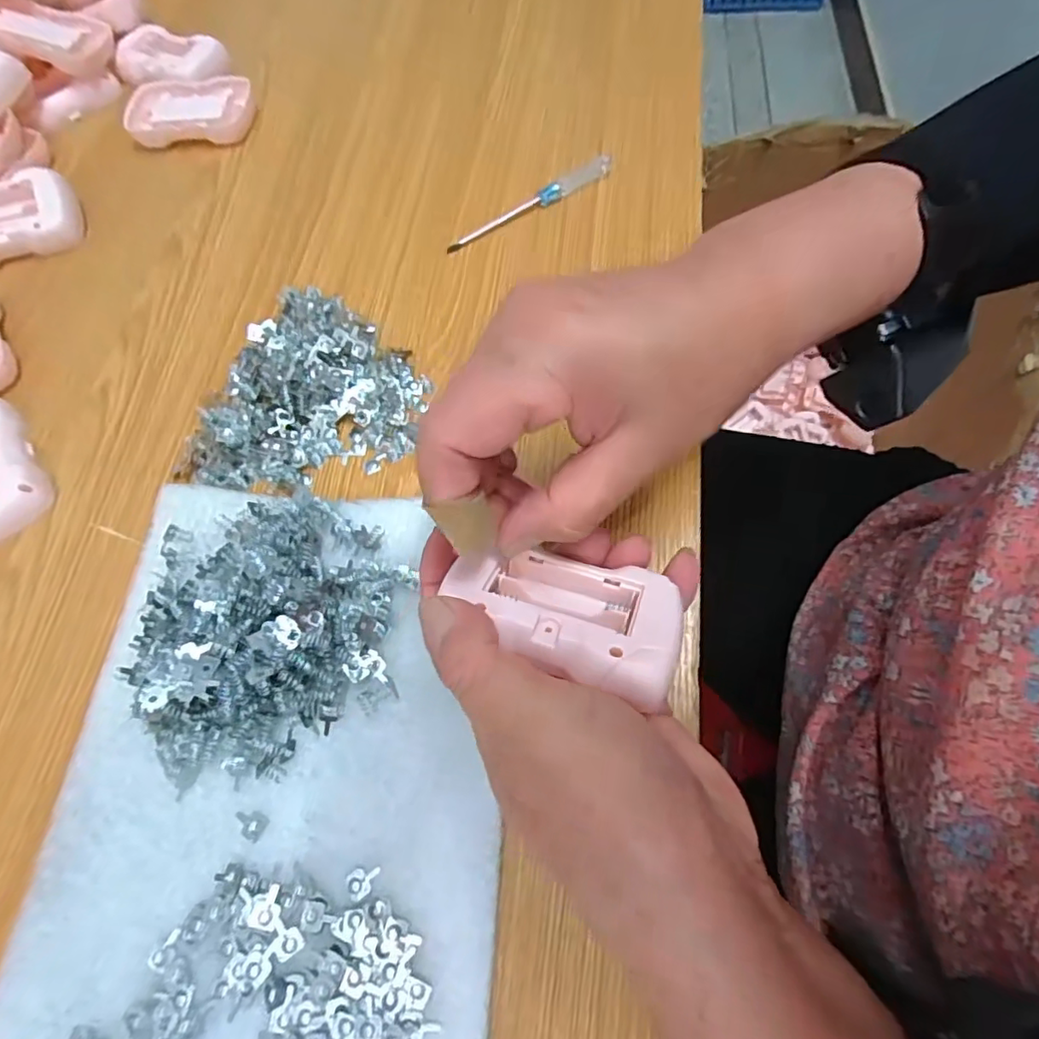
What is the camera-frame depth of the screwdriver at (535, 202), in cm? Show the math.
Edges: (446, 249), (611, 162)
Actual size across the line of sight ≈ 12.0 cm
Apparent size = √((611 − 446)² + (249 − 162)²) = 187 px
Focal length ≈ 590 px
Distance = focal length × actual size ÷ apparent size = 590 × 12.0 ÷ 187 = 37.9 cm
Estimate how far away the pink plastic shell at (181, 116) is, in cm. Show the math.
Edges: (122, 119), (256, 108)
Actual size across the line of sight ≈ 9.8 cm
Apparent size = √((256 − 122)² + (119 − 108)²) = 134 px
Distance = focal length × actual size ÷ apparent size = 590 × 9.8 ÷ 134 = 43.1 cm
